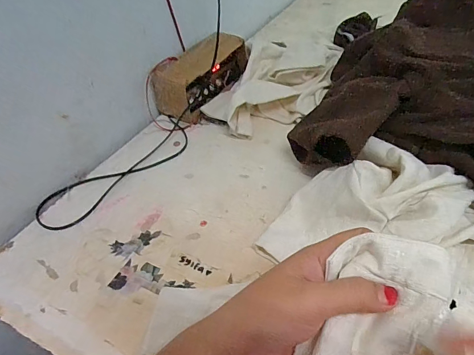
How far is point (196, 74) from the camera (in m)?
0.592
